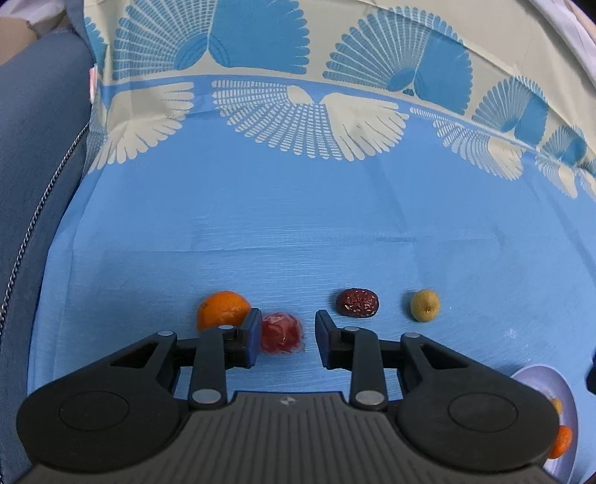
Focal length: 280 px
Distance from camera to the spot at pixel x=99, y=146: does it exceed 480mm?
Nope
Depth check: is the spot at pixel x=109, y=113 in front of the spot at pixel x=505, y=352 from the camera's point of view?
Nope
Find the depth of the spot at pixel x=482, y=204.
About 290mm
